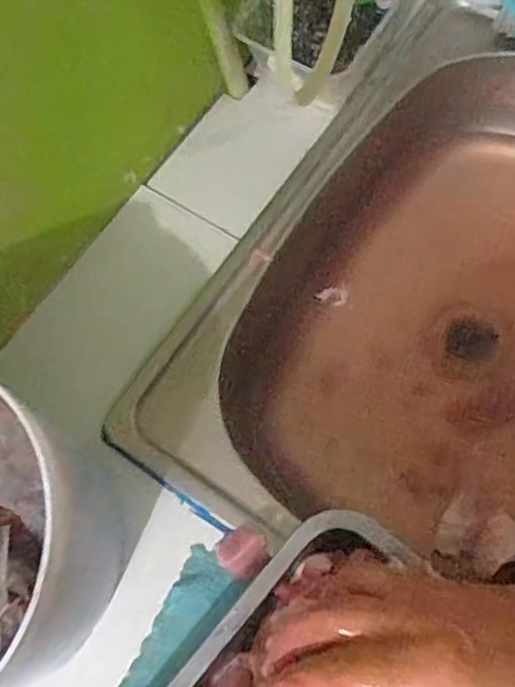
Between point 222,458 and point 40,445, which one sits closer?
point 40,445

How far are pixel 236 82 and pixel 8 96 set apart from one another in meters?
0.196

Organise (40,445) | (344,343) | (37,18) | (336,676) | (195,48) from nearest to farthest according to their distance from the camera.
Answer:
(336,676), (40,445), (37,18), (195,48), (344,343)

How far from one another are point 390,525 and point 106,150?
1.282 ft

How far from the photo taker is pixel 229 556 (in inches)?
17.39

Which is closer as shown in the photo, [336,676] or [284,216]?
[336,676]

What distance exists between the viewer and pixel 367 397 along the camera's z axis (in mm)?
576

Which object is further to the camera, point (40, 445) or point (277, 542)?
point (277, 542)

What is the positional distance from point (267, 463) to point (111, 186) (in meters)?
0.274

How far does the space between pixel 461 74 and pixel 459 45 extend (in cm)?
2.5

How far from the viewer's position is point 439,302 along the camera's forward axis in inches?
23.48

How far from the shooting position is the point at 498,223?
2.003 feet

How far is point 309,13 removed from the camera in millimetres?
553

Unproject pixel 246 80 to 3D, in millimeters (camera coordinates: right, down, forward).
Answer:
(-9, -241, 593)

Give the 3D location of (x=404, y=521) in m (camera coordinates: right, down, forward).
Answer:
(0.121, 0.145, 0.518)

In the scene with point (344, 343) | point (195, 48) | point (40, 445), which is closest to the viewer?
point (40, 445)

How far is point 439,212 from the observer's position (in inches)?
24.50

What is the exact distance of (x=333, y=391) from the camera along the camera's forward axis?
581mm

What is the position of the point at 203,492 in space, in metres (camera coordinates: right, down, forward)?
(-0.038, 0.107, 0.470)

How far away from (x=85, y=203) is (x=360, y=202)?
25.8 centimetres

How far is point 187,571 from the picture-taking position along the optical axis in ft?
1.481

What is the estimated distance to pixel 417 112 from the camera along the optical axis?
622 mm

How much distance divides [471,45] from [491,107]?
0.218 ft
